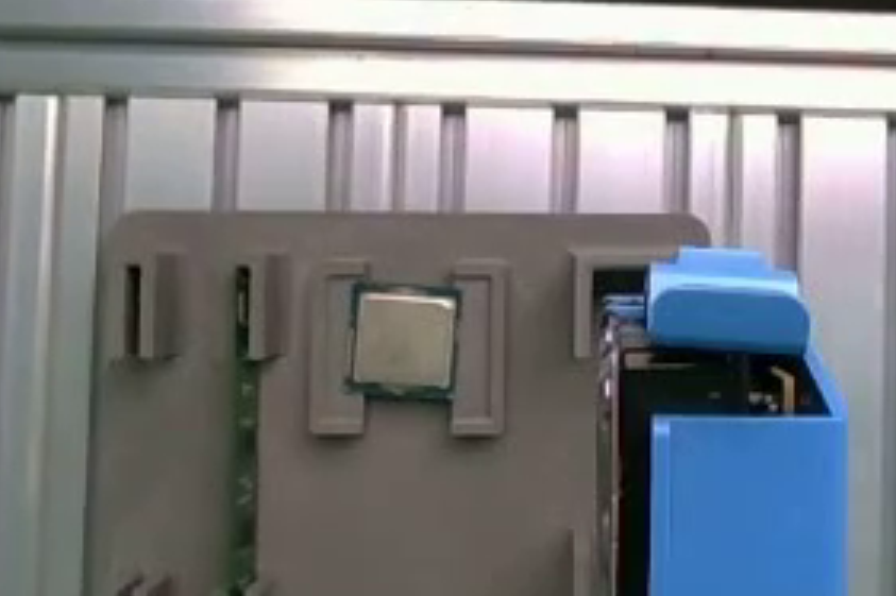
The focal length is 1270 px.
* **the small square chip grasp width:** 1.3 inches.
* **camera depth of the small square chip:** 16.5 inches.
